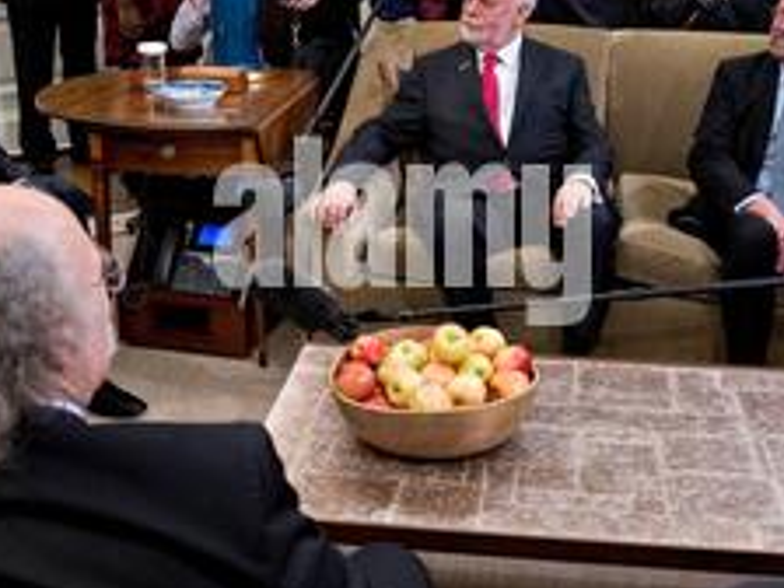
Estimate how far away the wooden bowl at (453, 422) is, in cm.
195.5
